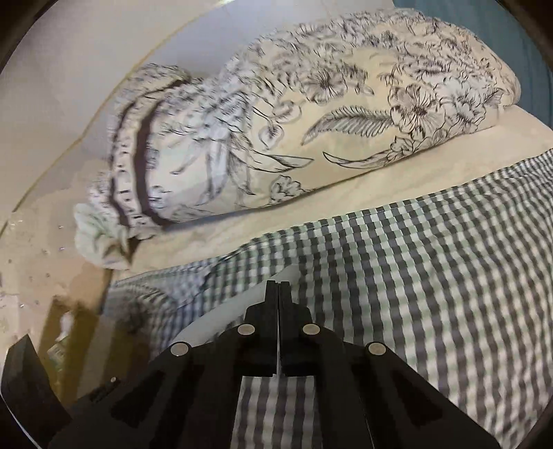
pixel (196,255) observed depth: 365 millimetres
pixel (169,302) range from camera: 297 millimetres
distance camera to pixel (373,170): 291 millimetres
depth to pixel (120,258): 459 millimetres
